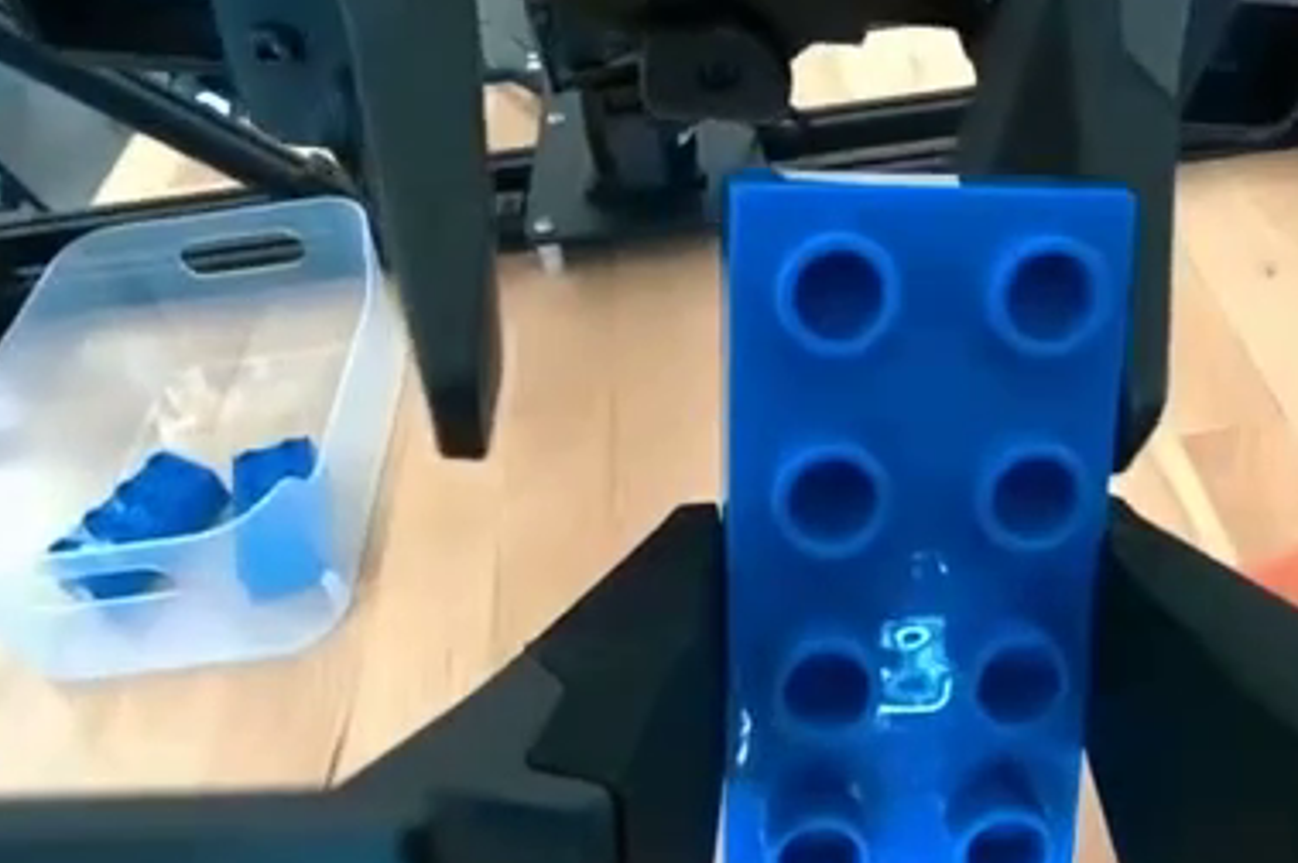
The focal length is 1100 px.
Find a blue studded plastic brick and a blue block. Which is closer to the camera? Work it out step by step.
Blue studded plastic brick: pixel (922, 292), depth ~ 8.6 cm
Blue block: pixel (285, 556), depth ~ 39.0 cm
Depths: 8.6 < 39.0
Closer: blue studded plastic brick
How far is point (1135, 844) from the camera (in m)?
0.084
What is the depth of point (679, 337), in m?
0.526
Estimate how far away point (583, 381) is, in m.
0.509
